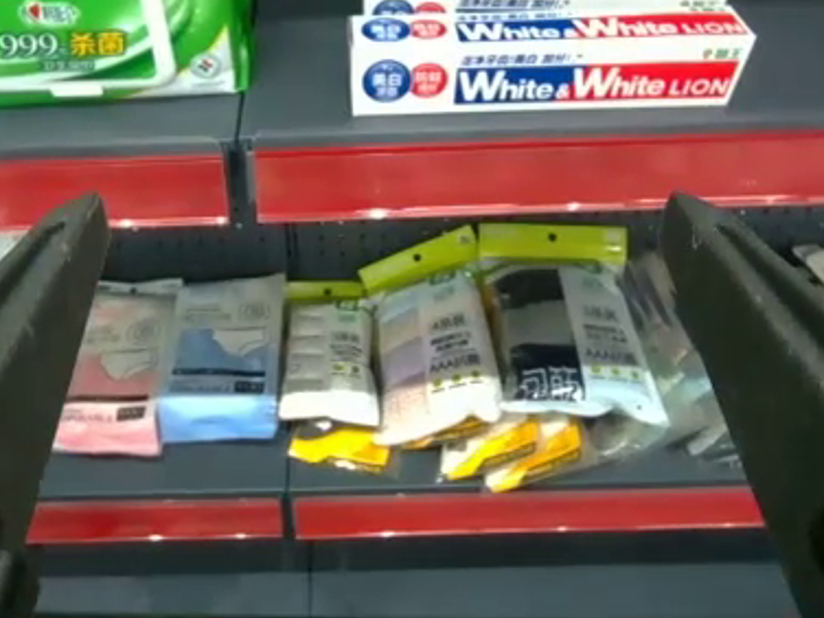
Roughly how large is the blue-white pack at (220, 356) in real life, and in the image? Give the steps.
Real size ≈ 18.3 cm
Edges: (216, 439), (224, 281)
Size in pixels = √((224 − 216)² + (439 − 281)²) = 158 px
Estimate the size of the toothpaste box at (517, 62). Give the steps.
Real size ≈ 22.4 cm
Edges: (351, 65), (745, 58)
Size in pixels = √((745 − 351)² + (65 − 58)²) = 394 px
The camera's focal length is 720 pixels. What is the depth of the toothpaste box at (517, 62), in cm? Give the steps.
Distance = focal length × real size ÷ size in pixels = 720 × 22.4 ÷ 394 = 40.9 cm
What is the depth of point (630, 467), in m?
0.798
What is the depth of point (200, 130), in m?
0.409
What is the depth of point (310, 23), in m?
0.504
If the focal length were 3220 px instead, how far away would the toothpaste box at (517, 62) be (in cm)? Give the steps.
Distance = focal length × real size ÷ size in pixels = 3220 × 22.4 ÷ 394 = 183.1 cm
